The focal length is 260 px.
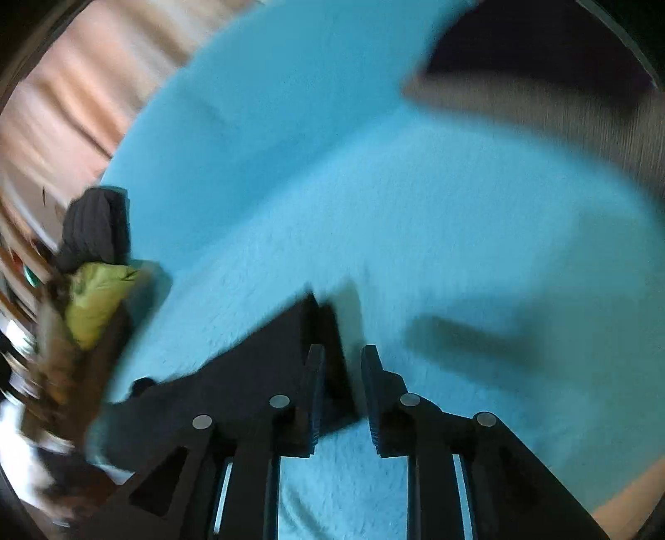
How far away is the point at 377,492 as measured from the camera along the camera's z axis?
10.5 centimetres

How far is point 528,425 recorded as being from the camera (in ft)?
0.282

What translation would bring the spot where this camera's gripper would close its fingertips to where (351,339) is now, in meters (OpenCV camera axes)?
(0.008, 0.003, 0.055)

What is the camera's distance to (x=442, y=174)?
0.249 meters

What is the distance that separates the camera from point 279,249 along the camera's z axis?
0.353 meters

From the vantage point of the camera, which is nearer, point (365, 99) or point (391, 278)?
point (391, 278)

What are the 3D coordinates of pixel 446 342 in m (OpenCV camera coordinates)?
(0.065, 0.034, 0.142)

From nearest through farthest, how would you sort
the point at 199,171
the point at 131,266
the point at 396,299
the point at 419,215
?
the point at 396,299 → the point at 419,215 → the point at 199,171 → the point at 131,266

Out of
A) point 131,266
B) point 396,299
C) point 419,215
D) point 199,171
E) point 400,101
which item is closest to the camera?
point 396,299

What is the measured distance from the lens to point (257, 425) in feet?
0.224

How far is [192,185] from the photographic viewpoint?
53.3 centimetres

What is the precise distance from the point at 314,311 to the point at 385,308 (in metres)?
0.056

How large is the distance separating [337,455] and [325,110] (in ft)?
1.870

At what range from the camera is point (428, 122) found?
374 mm

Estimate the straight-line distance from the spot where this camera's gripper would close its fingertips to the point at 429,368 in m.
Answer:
0.055

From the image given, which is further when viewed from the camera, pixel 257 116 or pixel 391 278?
pixel 257 116

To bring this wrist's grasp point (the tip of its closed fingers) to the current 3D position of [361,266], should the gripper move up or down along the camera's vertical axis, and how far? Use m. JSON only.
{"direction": "up", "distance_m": 0.053}

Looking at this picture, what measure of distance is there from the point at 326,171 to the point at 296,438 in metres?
0.489

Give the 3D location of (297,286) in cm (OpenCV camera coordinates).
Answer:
(-4.3, 0.1, 26.6)

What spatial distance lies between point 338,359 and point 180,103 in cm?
67.6

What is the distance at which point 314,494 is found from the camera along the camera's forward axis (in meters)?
0.119

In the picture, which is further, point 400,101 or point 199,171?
point 199,171

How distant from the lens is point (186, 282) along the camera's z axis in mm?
575

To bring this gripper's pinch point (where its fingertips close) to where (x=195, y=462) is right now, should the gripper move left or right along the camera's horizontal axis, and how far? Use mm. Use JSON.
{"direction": "left", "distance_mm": 40}

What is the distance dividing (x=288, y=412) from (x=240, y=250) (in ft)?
1.399

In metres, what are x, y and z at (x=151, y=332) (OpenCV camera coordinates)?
(-0.489, 0.122, 0.529)

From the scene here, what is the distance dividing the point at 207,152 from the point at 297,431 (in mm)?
630
